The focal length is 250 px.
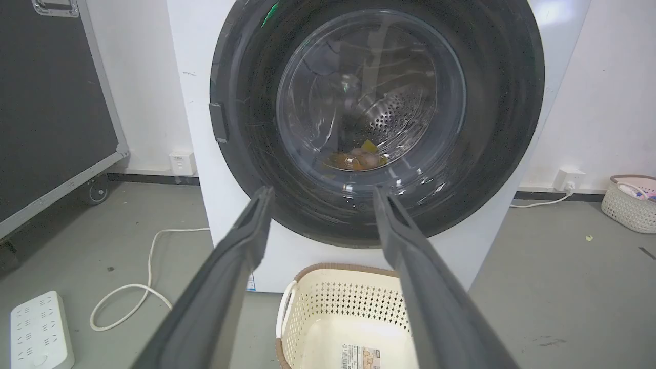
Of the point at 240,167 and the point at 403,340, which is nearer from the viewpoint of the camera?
the point at 240,167

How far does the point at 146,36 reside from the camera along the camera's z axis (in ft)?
2.80

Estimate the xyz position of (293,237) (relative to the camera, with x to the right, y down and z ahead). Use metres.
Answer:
(-0.069, 0.126, 0.537)

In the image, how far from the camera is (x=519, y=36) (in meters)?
0.31

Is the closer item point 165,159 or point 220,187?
point 220,187

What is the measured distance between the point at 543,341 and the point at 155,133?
1.44m

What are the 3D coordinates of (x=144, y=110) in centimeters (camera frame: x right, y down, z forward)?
(-72.6, -27.2, 98.4)

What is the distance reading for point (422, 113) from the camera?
17.21 inches

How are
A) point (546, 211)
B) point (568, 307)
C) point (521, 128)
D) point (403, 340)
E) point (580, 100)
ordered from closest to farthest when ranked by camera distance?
point (521, 128) < point (403, 340) < point (568, 307) < point (580, 100) < point (546, 211)

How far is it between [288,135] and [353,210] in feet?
0.59

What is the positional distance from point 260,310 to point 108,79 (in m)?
1.03

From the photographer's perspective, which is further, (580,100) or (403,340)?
(580,100)

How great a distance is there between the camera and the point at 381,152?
0.48 meters

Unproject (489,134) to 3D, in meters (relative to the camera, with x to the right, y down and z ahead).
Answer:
(0.253, -0.069, 0.381)

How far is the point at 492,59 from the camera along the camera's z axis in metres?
0.34

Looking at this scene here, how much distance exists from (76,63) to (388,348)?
1267 mm

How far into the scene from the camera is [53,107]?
2.407ft

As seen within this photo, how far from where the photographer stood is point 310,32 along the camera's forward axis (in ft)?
1.18

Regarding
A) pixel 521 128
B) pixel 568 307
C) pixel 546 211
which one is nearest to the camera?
pixel 521 128

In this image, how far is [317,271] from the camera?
1.799 ft

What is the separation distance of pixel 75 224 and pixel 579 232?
1.88 meters

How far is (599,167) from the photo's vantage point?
1.02 m

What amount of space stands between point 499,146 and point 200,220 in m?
0.93
